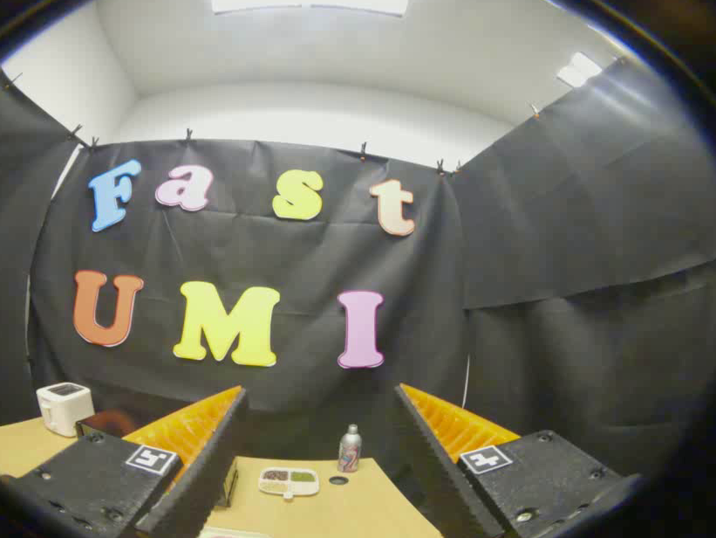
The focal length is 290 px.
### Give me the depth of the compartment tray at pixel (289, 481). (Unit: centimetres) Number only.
53.9

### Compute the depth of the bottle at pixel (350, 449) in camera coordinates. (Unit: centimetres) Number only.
64.2

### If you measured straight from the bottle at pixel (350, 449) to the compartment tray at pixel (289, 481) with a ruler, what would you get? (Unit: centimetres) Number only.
20.7

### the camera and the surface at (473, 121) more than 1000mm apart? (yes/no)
yes

